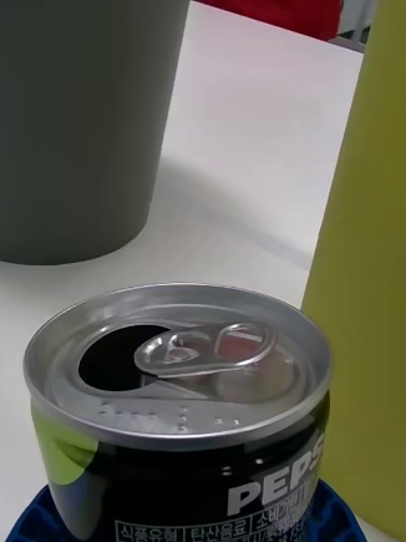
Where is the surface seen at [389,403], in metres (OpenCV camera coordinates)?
(0.068, 0.048, 0.177)

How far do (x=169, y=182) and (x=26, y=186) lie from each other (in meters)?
0.169

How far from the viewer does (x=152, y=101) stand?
0.983 ft

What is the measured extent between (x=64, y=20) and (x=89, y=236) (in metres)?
0.130

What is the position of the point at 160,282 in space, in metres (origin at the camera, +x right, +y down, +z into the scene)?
(-0.029, 0.008, 0.329)

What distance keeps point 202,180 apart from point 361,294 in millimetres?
294

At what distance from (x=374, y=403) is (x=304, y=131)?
441 mm

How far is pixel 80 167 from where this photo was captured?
290 mm

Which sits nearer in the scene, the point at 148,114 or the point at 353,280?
the point at 353,280

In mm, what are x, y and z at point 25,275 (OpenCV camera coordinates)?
(-115, 3, 313)

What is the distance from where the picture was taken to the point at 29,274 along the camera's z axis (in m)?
0.315

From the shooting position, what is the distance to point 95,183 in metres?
0.303

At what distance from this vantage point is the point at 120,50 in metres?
0.260

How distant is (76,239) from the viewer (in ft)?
1.055

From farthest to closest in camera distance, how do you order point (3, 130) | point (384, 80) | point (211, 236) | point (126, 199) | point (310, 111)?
1. point (310, 111)
2. point (211, 236)
3. point (126, 199)
4. point (3, 130)
5. point (384, 80)

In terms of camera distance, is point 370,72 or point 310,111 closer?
point 370,72

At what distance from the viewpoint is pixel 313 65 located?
76.7cm

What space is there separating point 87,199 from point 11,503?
182 mm

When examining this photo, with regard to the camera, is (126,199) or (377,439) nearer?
(377,439)

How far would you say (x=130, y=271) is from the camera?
0.333 metres

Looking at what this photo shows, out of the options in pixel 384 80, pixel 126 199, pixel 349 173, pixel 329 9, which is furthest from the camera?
pixel 329 9

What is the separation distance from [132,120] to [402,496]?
9.38 inches

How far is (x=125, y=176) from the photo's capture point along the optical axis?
0.316m
